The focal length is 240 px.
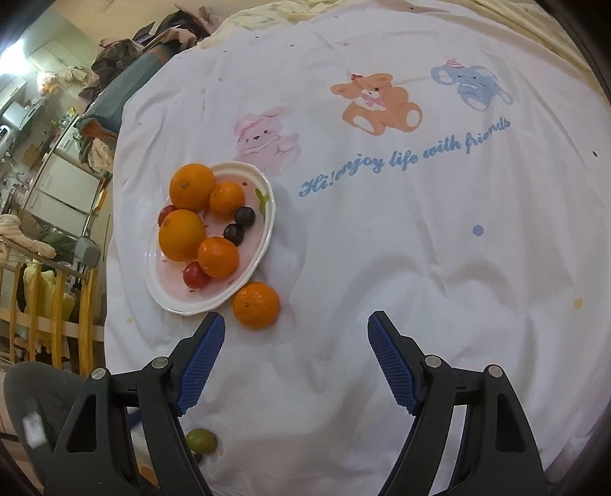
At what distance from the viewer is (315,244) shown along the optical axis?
0.215 m

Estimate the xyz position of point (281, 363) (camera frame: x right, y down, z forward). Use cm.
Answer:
(-1.3, 9.6, 19.0)

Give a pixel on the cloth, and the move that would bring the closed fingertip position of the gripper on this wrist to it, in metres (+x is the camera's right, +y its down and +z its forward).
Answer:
[382,229], offset (0.073, -0.058, 0.064)

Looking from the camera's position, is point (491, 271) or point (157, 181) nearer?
point (491, 271)

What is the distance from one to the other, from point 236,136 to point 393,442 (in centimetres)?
40.9

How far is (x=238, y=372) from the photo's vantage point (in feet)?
0.656

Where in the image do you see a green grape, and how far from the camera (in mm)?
(201,440), 163 mm

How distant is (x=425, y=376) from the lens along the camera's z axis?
66 mm

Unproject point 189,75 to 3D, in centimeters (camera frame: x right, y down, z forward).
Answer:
(-29.5, -49.0, 45.7)

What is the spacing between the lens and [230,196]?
0.254 meters

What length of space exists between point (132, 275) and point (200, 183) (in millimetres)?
170

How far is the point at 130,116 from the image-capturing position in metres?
0.380

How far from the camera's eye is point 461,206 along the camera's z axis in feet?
0.559

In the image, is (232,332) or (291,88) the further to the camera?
(291,88)

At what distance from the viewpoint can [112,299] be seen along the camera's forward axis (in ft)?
0.908

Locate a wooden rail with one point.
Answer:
[50, 305]

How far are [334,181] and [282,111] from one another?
0.518 feet

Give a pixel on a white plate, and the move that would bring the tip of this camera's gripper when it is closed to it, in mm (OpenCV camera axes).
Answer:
[264,244], offset (-31, -45, 85)

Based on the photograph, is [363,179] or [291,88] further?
[291,88]

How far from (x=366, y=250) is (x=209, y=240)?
15.1 cm

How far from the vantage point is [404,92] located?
22.5 centimetres
